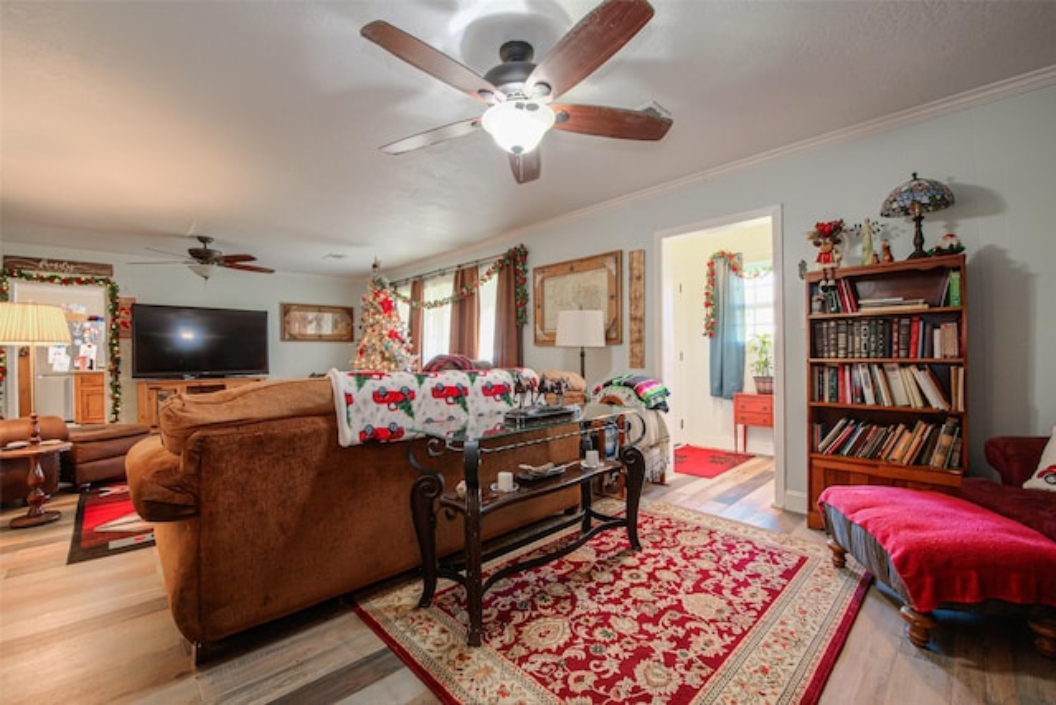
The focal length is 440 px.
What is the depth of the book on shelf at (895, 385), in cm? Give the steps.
Edges: (889, 363), (902, 406)
Real size ≈ 25.2 cm
Size in the image = √((902 - 889)² + (406 - 363)²) = 45 px
Depth = focal length × real size / size in the image = 440 × 25.2 / 45 = 246.4 cm
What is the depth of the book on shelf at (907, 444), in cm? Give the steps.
Edges: (920, 422), (895, 462)
Real size ≈ 26.3 cm
Size in the image = √((920 - 895)² + (462 - 422)²) = 47 px
Depth = focal length × real size / size in the image = 440 × 26.3 / 47 = 246.2 cm
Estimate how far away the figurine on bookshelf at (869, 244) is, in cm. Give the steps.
Edges: (864, 219), (870, 264)
Real size ≈ 26.5 cm
Size in the image = √((870 - 864)² + (264 - 219)²) = 45 px
Depth = focal length × real size / size in the image = 440 × 26.5 / 45 = 259.1 cm
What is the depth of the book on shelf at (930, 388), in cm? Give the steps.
Edges: (917, 367), (943, 410)
Real size ≈ 27.1 cm
Size in the image = √((943 - 917)² + (410 - 367)²) = 50 px
Depth = focal length × real size / size in the image = 440 × 27.1 / 50 = 238.5 cm
